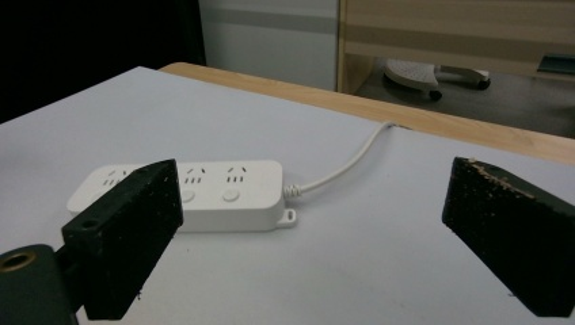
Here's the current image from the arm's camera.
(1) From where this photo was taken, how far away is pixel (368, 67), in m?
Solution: approx. 1.950 meters
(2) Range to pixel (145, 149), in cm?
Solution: approx. 39.7 centimeters
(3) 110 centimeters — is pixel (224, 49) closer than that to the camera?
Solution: no
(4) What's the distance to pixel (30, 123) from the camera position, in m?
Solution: approx. 0.471 meters
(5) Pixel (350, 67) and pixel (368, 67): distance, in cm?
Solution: approx. 37.0 centimeters
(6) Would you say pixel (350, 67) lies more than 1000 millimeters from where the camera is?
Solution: yes
